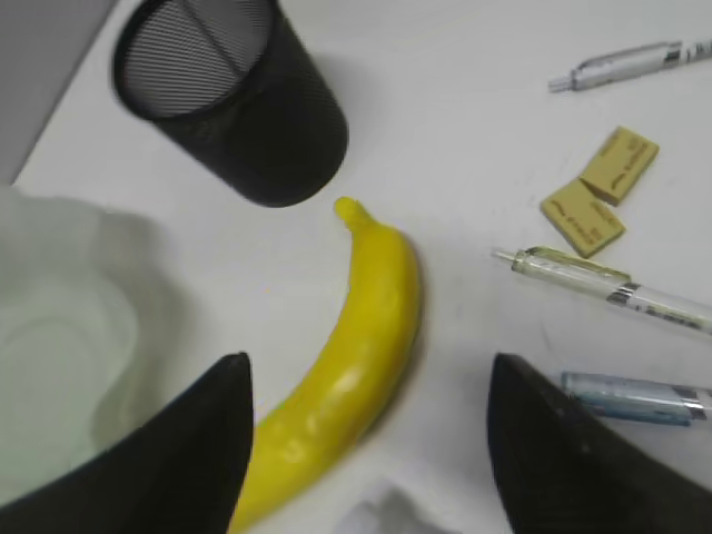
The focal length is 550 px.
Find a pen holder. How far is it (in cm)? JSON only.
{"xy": [239, 106], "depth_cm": 23.3}
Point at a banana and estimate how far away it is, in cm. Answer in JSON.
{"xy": [356, 356], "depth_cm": 24.7}
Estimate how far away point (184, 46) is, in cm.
27.1
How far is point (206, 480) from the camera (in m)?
0.091
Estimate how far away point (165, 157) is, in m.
0.361
